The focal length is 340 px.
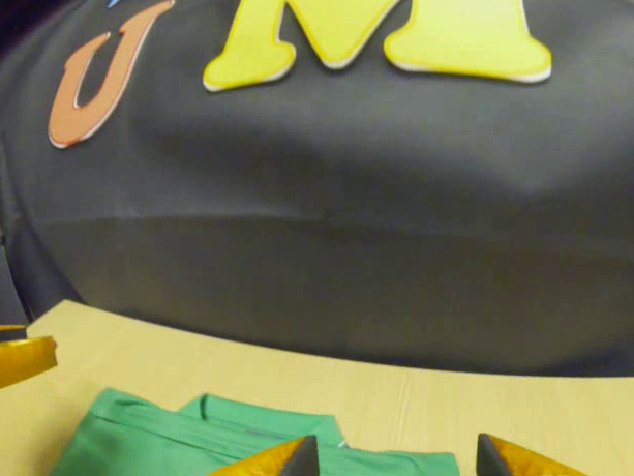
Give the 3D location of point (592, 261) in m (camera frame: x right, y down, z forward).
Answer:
(0.260, 0.012, 0.237)

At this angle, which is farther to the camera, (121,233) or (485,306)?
(121,233)

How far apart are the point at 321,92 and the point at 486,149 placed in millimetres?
161

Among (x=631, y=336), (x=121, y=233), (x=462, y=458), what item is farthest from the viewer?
(x=121, y=233)

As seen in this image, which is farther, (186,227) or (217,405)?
(186,227)

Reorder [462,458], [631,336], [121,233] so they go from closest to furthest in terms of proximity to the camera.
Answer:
1. [462,458]
2. [631,336]
3. [121,233]

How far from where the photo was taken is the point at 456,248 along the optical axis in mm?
286

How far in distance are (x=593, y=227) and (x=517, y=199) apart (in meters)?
0.083

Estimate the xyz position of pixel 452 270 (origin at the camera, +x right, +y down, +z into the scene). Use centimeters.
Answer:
(12.8, 3.3, 29.4)

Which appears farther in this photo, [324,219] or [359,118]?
[324,219]

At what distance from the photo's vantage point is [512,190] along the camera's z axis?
0.820 ft

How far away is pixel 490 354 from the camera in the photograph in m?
0.312

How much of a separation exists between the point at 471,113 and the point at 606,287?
0.240 m

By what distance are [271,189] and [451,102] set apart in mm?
192

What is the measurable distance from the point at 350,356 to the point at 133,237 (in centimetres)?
34.6

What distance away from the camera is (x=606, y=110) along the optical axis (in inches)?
7.54

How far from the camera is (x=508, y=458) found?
8.2cm

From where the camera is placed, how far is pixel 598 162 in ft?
0.687

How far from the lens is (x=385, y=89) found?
268 millimetres

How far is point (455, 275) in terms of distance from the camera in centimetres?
29.5

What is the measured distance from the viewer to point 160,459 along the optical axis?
0.217 metres

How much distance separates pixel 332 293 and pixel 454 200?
0.167 meters

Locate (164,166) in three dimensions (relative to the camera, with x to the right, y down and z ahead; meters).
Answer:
(-0.188, -0.106, 0.366)
